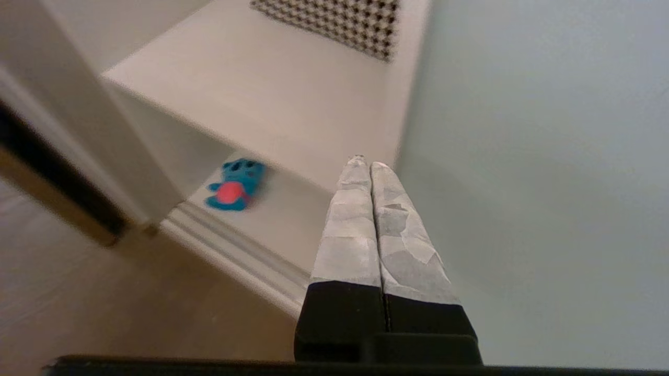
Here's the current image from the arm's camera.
Compare the depth of the point at x=306, y=67 and the bear near x=235, y=183. Which is farther?
bear near x=235, y=183
Find the distance between the point at x=290, y=47 and the camera. [millimeters] Leave out the unit.
710
Looking at this photo, what's the depth of the point at x=171, y=270? [millimeters] Leave out the unit.
992
In the actual world, the bear near x=235, y=183 is how far from the point at x=374, y=121? [millimeters] Leave out the unit.
535
